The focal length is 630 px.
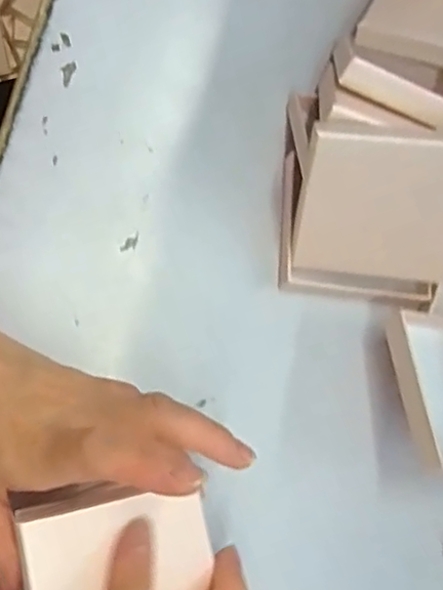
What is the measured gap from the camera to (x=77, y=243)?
0.330 m

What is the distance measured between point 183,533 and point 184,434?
0.157 feet

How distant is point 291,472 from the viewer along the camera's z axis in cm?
34.5

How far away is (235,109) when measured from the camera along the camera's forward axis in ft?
1.200

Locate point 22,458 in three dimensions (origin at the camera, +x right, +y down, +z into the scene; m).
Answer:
(-0.079, 0.064, 0.241)

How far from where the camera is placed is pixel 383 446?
0.348 metres

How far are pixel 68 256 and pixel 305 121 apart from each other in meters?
0.153

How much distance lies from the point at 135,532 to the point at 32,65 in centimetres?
25.4

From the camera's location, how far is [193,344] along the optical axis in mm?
346

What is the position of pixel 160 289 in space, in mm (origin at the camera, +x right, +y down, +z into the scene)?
(-35, -3, 341)

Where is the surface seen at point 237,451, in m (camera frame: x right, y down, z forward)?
(0.004, 0.064, 0.270)

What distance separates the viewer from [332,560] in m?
0.339

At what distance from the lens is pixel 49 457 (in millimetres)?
235

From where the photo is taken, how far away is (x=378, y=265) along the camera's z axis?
13.57 inches

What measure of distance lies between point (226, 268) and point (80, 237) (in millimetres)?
81

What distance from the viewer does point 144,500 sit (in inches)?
10.61

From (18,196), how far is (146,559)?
0.627ft

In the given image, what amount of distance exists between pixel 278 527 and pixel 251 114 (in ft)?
0.729
